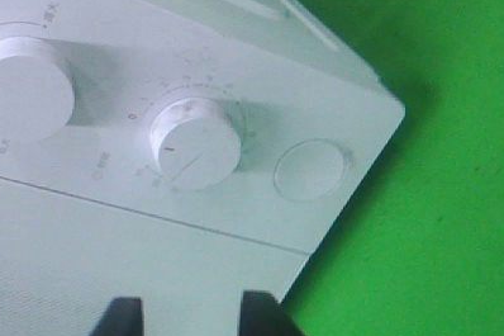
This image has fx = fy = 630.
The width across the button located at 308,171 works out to 1.4 inches.
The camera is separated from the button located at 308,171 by 11.5 inches.
